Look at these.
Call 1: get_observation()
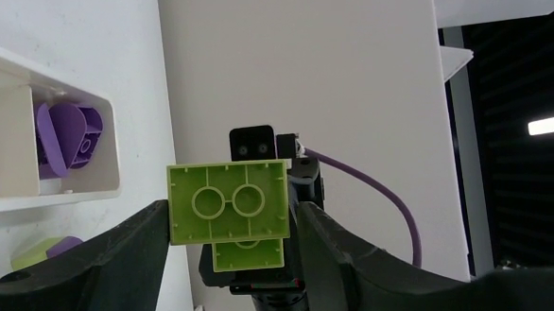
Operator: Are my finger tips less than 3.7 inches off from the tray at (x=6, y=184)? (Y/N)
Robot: N
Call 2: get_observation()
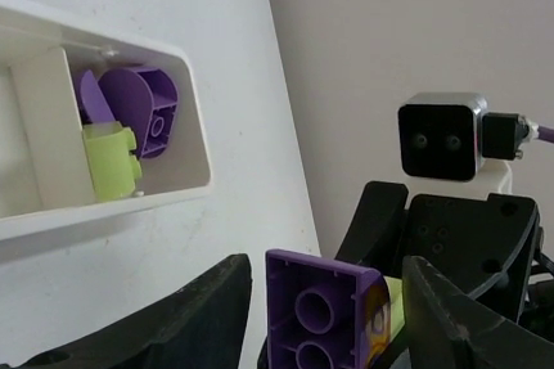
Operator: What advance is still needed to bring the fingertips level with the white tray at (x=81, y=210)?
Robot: 2.4 inches
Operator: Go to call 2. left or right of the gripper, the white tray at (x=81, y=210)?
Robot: Left
